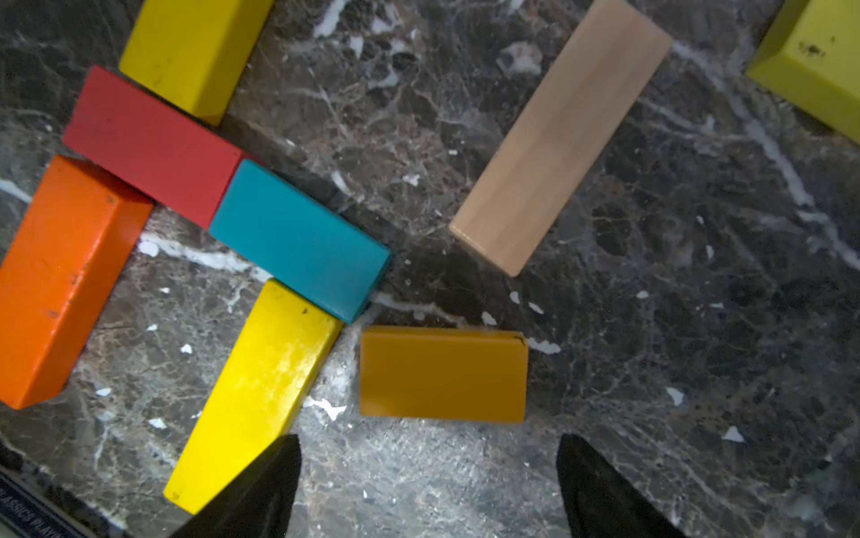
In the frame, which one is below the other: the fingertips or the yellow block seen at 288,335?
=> The fingertips.
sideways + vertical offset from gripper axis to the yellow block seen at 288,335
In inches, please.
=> Left by 2.0 inches and up by 0.8 inches.
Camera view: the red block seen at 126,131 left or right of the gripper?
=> Left.
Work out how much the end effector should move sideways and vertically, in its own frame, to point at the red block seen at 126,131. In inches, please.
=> Left by 4.2 inches and up by 3.3 inches.
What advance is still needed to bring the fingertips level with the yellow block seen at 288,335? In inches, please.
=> 1.0 inches.
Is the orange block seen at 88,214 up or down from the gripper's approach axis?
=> Up.
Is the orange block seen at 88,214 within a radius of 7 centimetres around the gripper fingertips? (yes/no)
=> No.
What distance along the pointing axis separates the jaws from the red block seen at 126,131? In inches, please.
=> 2.1 inches.
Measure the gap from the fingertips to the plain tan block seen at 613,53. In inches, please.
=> 5.3 inches.
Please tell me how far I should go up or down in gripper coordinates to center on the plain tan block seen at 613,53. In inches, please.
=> Up by 4.1 inches.
